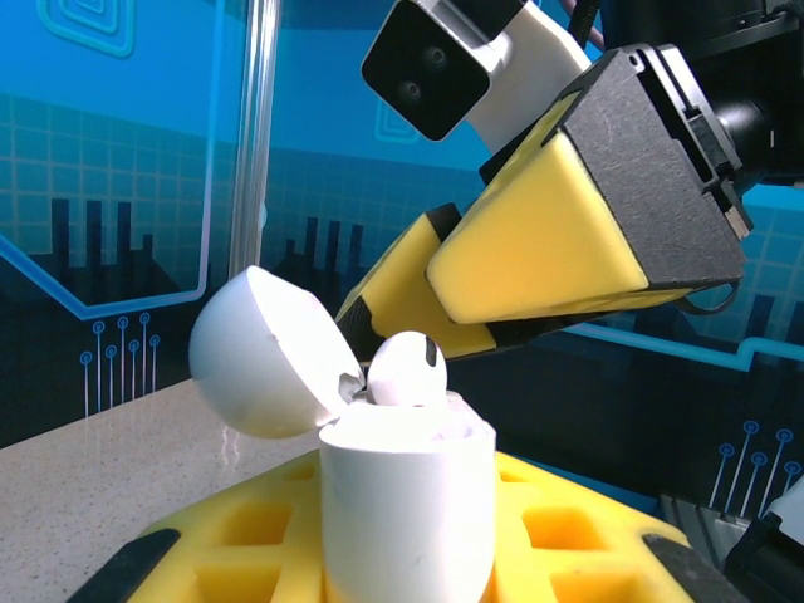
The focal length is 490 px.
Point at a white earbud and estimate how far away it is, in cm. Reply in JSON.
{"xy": [408, 364], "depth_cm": 8.3}
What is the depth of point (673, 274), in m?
0.10
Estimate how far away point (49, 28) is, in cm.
53.7
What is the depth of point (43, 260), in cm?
58.0
